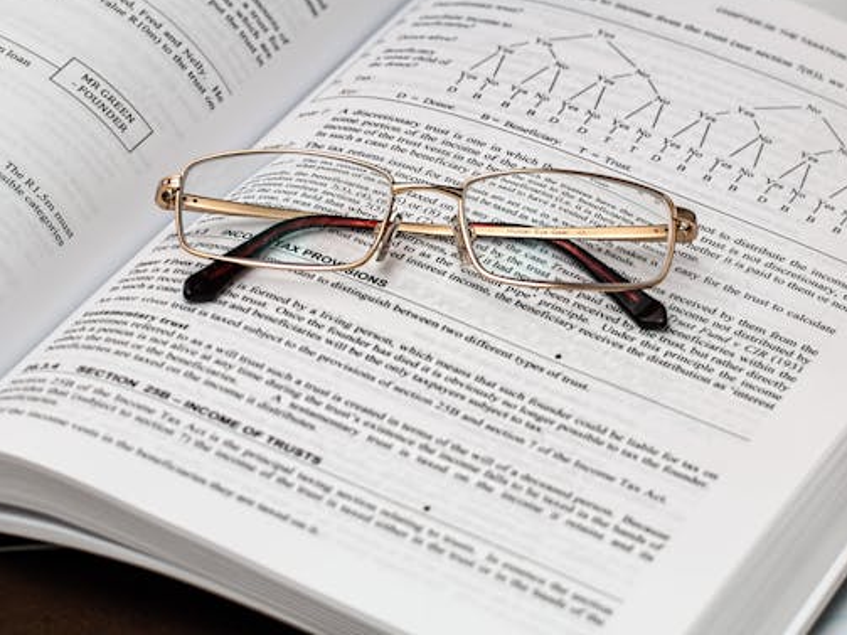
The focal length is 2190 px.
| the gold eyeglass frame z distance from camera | 544 millimetres |
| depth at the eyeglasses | 541 millimetres |
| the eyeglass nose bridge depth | 544 millimetres |
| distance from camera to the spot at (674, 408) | 514 millimetres |
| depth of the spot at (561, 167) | 569 millimetres |
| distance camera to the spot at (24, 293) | 545 millimetres |
